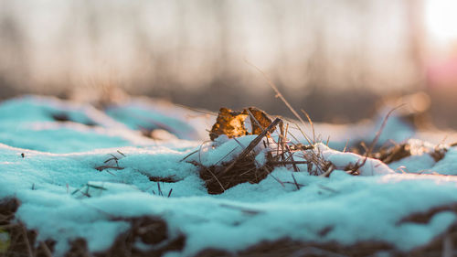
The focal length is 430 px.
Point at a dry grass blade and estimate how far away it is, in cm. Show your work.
Location: (375, 140)
Endpoints: (355, 171), (401, 104)
Span in the image = √((401 − 355)² + (171 − 104)²) = 81 px
Physical span ≈ 6.2 cm
Distance = focal length × physical span / span in the image = 430 × 6.2 / 81 = 32.9 cm
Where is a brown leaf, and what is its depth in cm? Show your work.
Location: (238, 123)
Endpoints: (211, 129), (269, 118)
Span in the image = √((269 − 211)² + (129 − 118)²) = 59 px
Physical span ≈ 5.2 cm
Distance = focal length × physical span / span in the image = 430 × 5.2 / 59 = 37.9 cm
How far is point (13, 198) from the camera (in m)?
0.296
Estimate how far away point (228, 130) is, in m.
0.382
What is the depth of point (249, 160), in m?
0.350
